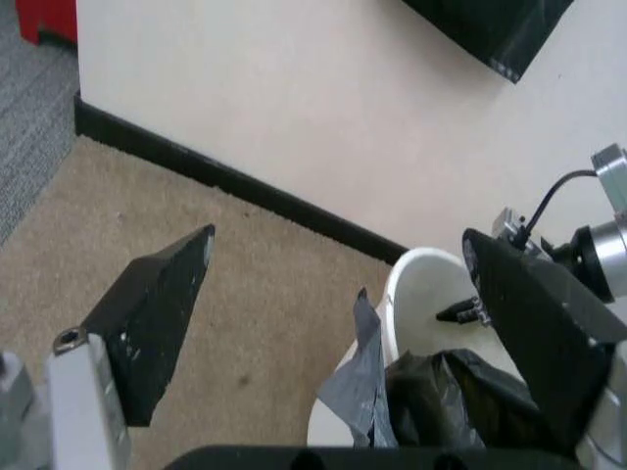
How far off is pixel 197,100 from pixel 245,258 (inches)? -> 9.5
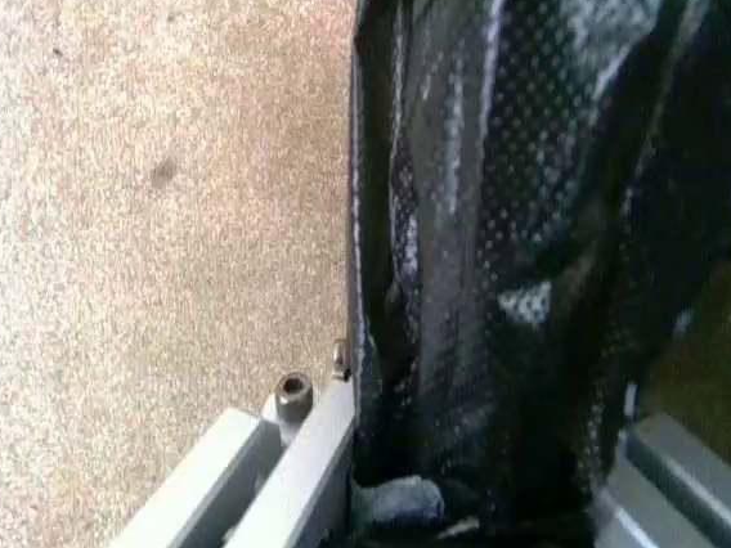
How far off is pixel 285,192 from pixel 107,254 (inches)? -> 4.9
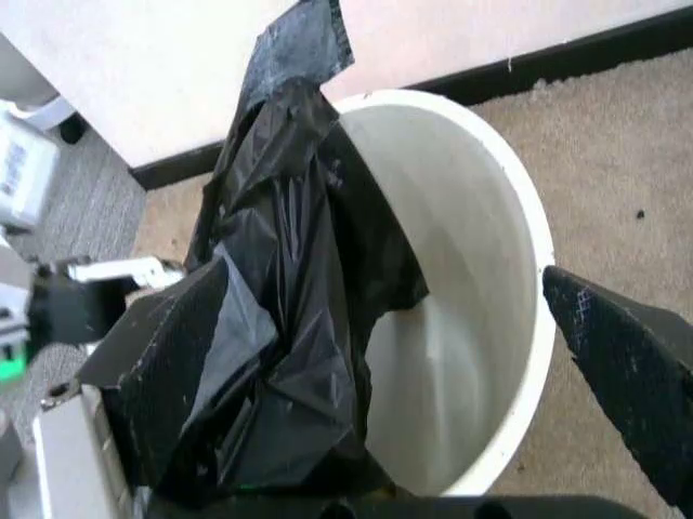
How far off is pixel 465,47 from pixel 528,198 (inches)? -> 15.8
